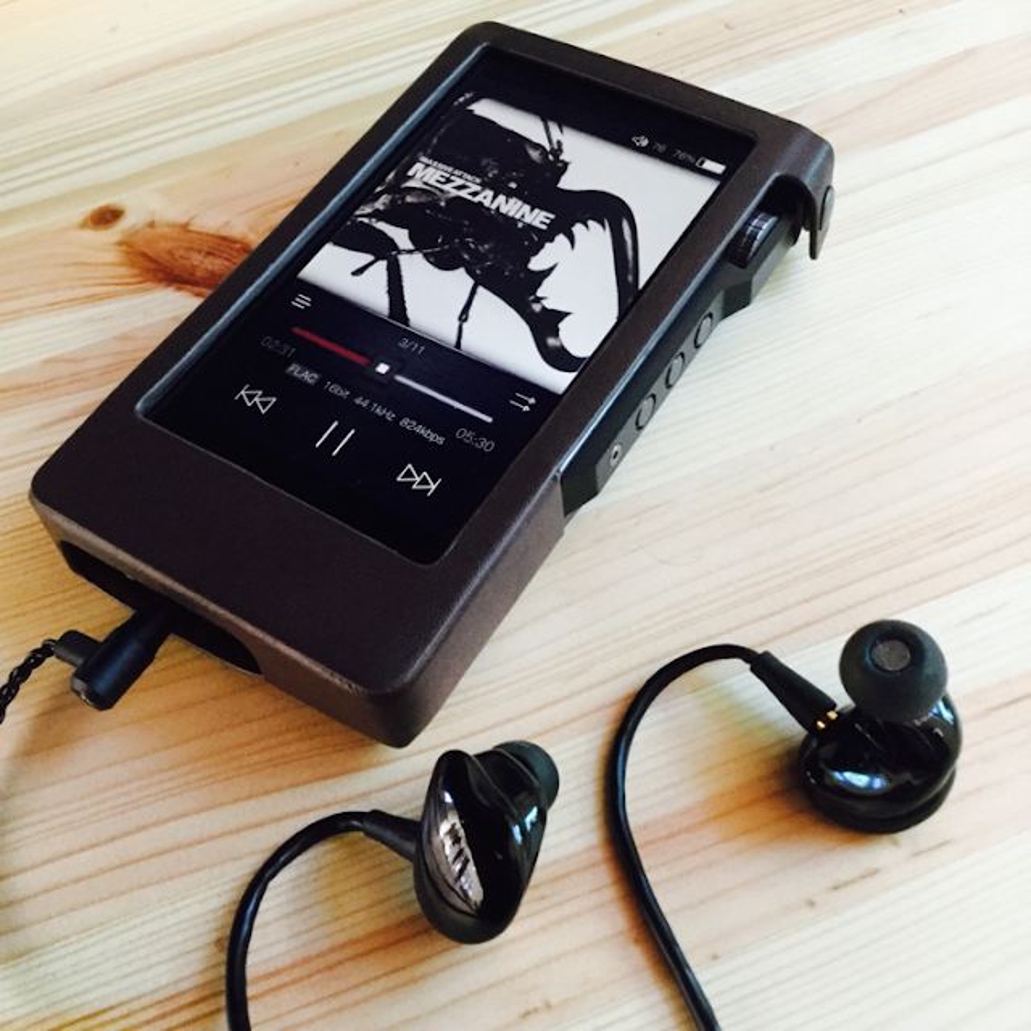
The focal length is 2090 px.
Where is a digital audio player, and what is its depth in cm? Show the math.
Pixel: (432, 372)
Edge pixels: (174, 611), (728, 102)
Apparent size = √((728 − 174)² + (611 − 102)²) = 752 px
True size ≈ 11.9 cm
Depth = focal length × true size ÷ apparent size = 2090 × 11.9 ÷ 752 = 33.1 cm
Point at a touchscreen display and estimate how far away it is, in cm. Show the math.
Pixel: (451, 303)
Edge pixels: (263, 477), (664, 110)
Apparent size = √((664 − 263)² + (477 − 110)²) = 544 px
True size ≈ 8.7 cm
Depth = focal length × true size ÷ apparent size = 2090 × 8.7 ÷ 544 = 33.4 cm
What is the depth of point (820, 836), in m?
0.31
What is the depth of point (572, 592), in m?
0.33
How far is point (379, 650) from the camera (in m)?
0.30
